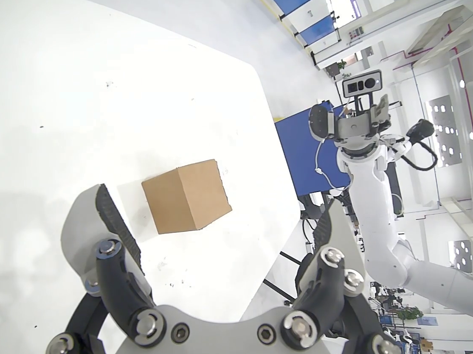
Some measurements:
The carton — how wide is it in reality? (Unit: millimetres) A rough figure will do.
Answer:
Approx. 111 mm.
